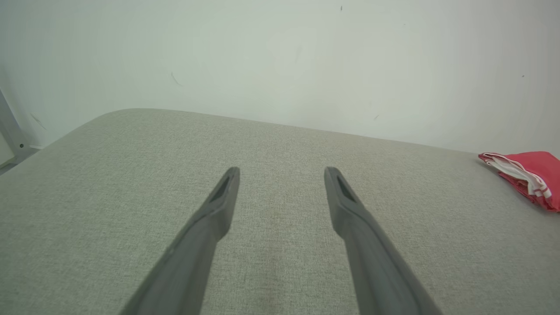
| sensor-to-pixel (167,226) distance (cm) | 19.5 |
| distance between pixel (505,268) and pixel (411,169) (cm) | 16.4 |
| more distant: pixel (154,201) or pixel (135,235) | pixel (154,201) |
| pixel (505,268) depth (cm) | 20.5 |
| pixel (497,69) depth estimate (cm) | 52.6 |
| measured depth of pixel (256,295) (cm) | 16.0 |
| pixel (411,169) camera range (cm) | 33.8 |
